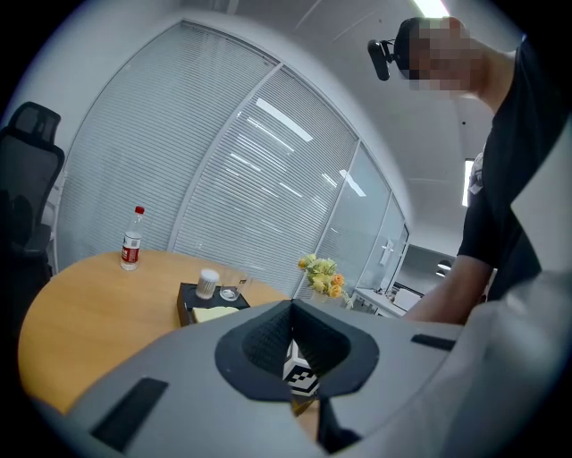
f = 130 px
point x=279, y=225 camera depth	101.9 centimetres
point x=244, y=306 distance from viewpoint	39.1 centimetres
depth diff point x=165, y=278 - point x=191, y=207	-31.9 centimetres
